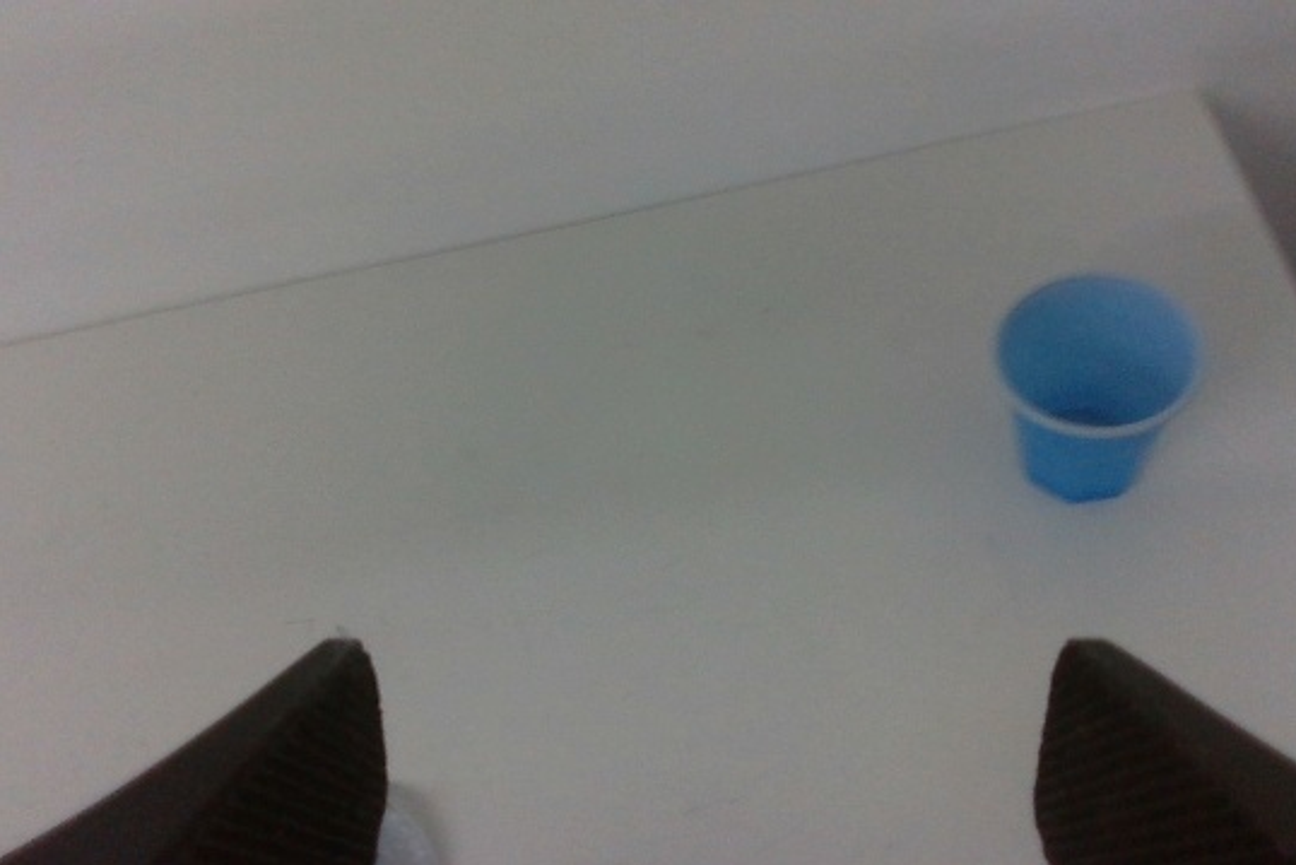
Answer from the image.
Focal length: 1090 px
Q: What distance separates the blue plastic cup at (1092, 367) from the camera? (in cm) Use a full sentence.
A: From the lens, the blue plastic cup at (1092, 367) is about 43.0 centimeters away.
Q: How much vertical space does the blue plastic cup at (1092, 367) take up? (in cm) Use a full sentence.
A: In this pose, the height of the blue plastic cup at (1092, 367) is 7.3 centimeters.
